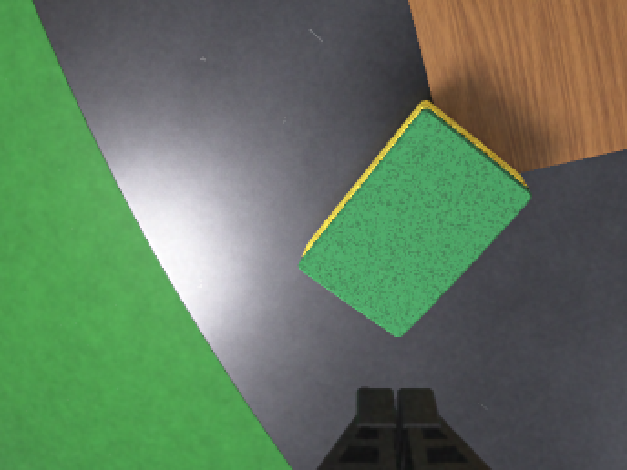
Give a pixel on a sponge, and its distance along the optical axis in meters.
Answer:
[414,221], 0.229 meters

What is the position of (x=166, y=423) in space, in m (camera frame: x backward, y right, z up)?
(-1.560, -0.434, -0.560)

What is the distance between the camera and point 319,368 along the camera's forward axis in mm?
299

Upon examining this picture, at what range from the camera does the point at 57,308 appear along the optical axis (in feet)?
4.825

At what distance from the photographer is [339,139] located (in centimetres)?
24.7

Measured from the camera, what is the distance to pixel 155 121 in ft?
0.853

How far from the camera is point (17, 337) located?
1557mm

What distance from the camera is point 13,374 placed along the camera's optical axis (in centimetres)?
163.1

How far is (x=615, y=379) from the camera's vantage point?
27.2 cm

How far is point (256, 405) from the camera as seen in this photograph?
1.043ft
